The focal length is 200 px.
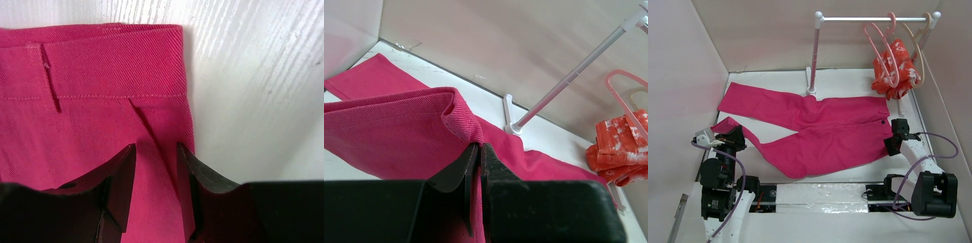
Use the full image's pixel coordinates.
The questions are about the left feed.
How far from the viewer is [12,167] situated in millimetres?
207

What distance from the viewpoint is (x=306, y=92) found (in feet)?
0.414

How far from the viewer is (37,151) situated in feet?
0.632

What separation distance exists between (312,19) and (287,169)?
102 mm

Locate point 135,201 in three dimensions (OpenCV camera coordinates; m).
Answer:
(-0.026, 0.075, 0.191)

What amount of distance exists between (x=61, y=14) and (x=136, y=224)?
0.192 meters

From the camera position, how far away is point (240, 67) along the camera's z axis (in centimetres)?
12.8

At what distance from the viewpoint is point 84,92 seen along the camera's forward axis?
15.8 centimetres

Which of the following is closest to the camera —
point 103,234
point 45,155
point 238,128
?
point 103,234

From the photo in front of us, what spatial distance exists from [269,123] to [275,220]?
12.5cm

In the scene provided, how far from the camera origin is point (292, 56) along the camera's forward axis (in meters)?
0.119

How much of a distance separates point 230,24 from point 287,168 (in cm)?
11.2

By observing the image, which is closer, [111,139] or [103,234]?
[103,234]

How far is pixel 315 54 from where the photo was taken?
11.6 centimetres

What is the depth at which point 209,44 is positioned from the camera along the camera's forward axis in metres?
0.126

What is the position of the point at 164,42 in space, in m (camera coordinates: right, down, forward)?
(0.001, -0.053, 0.130)
